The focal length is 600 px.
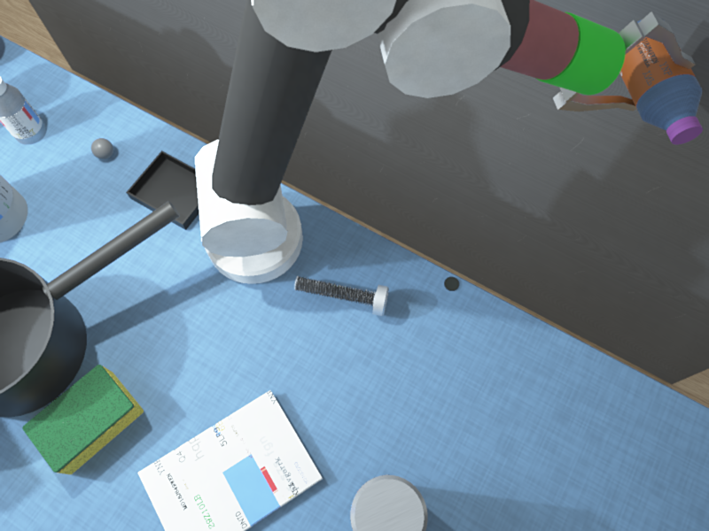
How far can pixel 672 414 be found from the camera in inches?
28.06

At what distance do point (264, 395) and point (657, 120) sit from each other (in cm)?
52.9

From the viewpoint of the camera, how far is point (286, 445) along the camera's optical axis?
688mm

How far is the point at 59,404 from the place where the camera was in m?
0.680

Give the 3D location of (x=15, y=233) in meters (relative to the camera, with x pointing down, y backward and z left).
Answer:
(-0.044, -0.808, 0.459)

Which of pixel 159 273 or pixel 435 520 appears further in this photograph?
pixel 159 273

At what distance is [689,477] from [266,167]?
1.932 feet

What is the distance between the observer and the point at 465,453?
2.282ft

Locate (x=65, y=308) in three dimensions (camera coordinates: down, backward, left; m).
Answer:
(0.051, -0.704, 0.341)

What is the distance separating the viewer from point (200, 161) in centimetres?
68.4

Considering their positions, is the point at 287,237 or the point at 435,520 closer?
the point at 435,520

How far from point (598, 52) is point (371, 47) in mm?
520

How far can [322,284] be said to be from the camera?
751mm

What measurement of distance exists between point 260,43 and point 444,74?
14.6cm

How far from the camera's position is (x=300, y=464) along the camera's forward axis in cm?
68.0

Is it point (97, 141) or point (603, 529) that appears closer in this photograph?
point (603, 529)

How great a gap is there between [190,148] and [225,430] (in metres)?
0.409

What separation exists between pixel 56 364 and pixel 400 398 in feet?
1.313

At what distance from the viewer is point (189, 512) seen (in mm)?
660

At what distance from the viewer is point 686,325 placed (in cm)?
117.1

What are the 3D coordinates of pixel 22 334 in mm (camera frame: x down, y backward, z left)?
(87, -749, 416)
